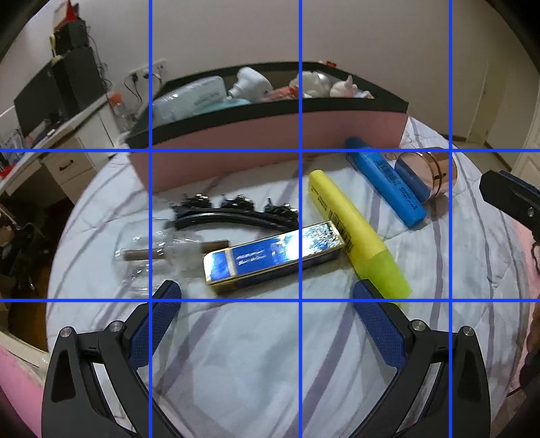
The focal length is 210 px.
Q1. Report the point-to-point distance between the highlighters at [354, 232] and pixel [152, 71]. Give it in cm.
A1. 136.4cm.

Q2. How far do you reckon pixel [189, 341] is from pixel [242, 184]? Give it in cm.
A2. 12.1cm.

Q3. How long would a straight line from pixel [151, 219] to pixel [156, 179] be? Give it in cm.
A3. 3.7cm.

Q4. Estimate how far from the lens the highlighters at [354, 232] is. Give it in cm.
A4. 10.7cm.

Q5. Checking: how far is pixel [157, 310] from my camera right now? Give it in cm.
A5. 8.1cm.

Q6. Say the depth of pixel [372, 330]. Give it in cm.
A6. 7.9cm.

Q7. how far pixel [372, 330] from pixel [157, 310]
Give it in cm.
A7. 10.2cm.

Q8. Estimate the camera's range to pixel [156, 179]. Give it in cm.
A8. 15.9cm.

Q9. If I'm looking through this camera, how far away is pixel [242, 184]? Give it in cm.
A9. 16.5cm.

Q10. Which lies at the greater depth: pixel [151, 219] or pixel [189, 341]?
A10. Pixel [151, 219].

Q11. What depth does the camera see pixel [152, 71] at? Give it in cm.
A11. 85.1cm.

